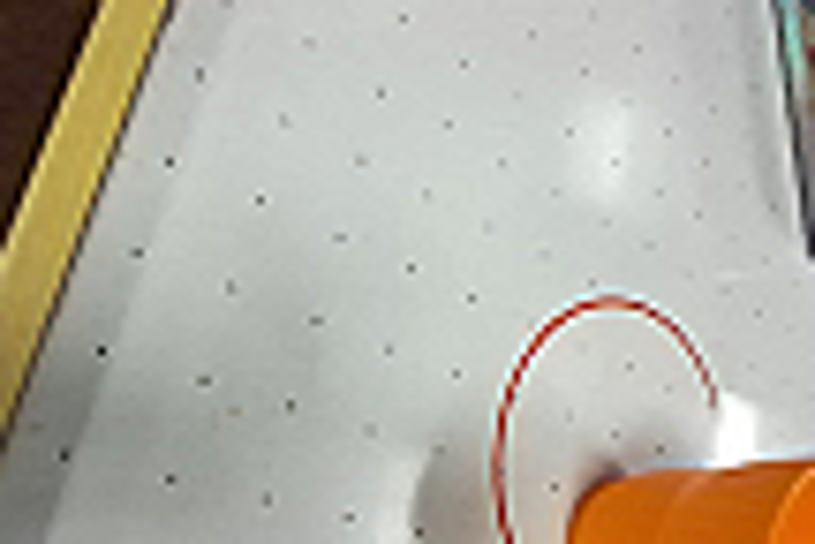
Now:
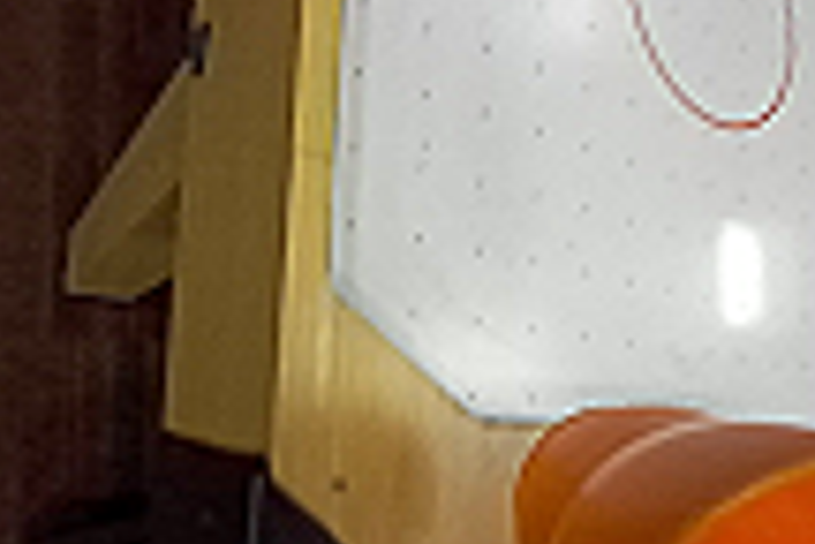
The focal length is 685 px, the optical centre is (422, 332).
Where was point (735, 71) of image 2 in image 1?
out of view
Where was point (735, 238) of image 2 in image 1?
out of view
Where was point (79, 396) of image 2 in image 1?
out of view
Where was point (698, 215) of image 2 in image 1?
out of view
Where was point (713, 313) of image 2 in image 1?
out of view
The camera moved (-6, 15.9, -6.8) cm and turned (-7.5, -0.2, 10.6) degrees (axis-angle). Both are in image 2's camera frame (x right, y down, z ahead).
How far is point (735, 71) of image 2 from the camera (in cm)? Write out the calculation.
Same point in image 1: out of view, so can't triangulate
Depth ≈ 33.0 cm
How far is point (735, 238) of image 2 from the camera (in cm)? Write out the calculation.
Same point in image 1: out of view, so can't triangulate
Depth ≈ 32.2 cm
